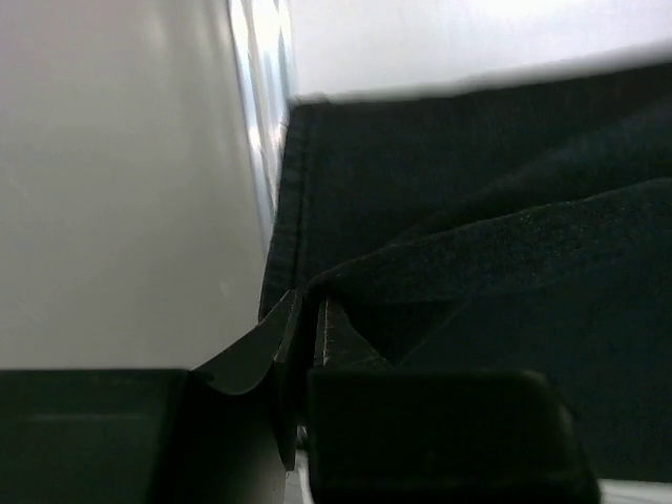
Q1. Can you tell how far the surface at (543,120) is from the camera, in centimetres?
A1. 20.7 centimetres

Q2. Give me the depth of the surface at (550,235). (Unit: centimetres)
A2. 17.5 centimetres

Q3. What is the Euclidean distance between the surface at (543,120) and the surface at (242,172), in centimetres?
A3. 20.3 centimetres

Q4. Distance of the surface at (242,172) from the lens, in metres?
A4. 0.311 metres

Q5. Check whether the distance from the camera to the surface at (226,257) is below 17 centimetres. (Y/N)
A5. N

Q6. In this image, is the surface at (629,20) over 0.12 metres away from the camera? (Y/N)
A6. Y

